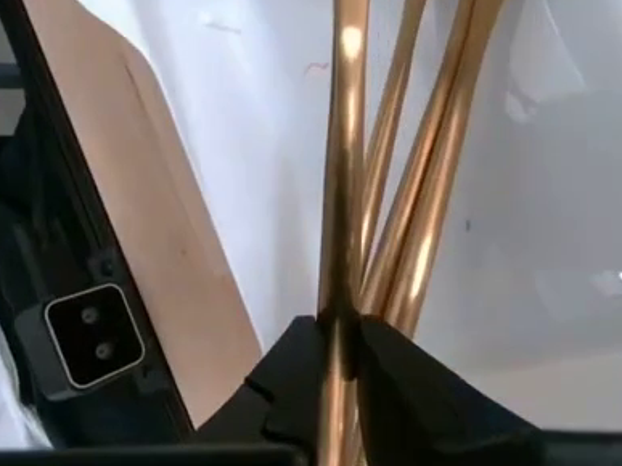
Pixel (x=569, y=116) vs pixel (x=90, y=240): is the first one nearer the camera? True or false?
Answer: True.
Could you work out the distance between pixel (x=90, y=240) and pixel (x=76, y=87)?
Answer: 0.078m.
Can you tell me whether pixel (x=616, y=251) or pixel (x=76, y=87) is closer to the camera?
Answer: Pixel (x=616, y=251).
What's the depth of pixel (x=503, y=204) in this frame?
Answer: 0.180m.
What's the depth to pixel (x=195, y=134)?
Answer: 0.196m.
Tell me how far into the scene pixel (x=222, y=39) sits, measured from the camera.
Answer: 0.202m.
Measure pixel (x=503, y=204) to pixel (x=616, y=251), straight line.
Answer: 0.037m.
